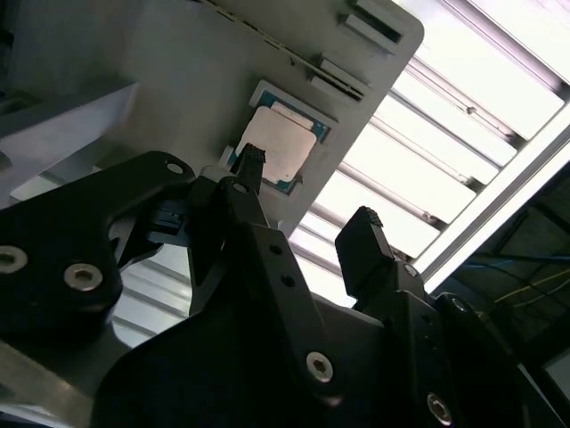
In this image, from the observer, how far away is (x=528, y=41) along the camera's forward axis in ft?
0.709

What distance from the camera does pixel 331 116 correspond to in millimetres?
231

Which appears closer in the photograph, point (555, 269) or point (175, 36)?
point (175, 36)

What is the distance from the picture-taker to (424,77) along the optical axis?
227 mm

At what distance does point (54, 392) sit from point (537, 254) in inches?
58.95

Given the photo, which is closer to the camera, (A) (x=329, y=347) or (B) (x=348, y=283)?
(A) (x=329, y=347)

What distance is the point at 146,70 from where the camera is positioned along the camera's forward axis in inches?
8.69

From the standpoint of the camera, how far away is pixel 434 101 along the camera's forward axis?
23.4 cm

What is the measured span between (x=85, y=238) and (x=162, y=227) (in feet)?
0.112

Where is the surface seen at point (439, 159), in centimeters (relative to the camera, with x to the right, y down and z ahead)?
(11.2, -3.8, 25.3)

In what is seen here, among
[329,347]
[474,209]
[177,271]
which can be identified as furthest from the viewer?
[177,271]

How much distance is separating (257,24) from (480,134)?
0.167 metres

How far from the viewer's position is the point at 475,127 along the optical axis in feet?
0.795

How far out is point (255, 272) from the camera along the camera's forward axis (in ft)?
0.267

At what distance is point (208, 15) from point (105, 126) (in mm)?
89

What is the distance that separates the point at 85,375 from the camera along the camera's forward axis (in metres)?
0.058

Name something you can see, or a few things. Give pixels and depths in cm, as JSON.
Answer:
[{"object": "cpu", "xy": [280, 147], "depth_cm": 22.8}]

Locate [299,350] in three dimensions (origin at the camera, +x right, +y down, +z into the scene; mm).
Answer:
(3, 25, 64)
